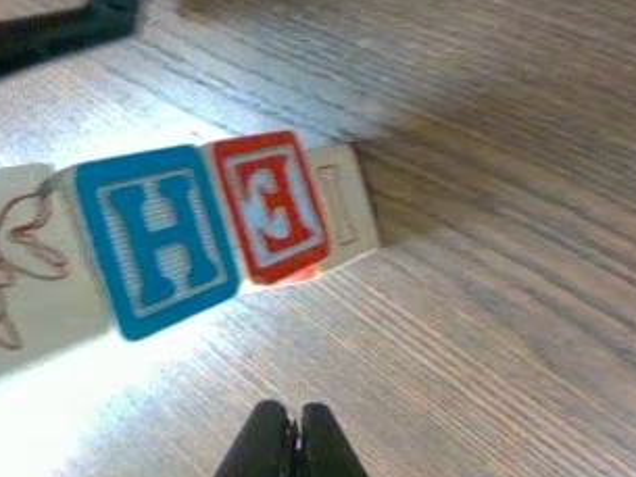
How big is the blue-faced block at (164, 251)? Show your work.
Physical size ≈ 3.2 cm
Endpoints: (131, 154), (186, 317)
Size in pixels = sqrt((186 - 131)^2 + (317 - 154)^2) = 172 px
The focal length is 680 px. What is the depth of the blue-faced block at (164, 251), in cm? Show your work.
Distance = focal length * physical size / size in pixels = 680 * 3.2 / 172 = 12.7 cm
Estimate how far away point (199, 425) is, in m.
0.230
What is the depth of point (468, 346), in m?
0.169
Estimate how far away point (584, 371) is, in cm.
15.3
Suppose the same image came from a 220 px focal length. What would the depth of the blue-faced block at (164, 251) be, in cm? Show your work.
Distance = focal length * physical size / size in pixels = 220 * 3.2 / 172 = 4.1 cm
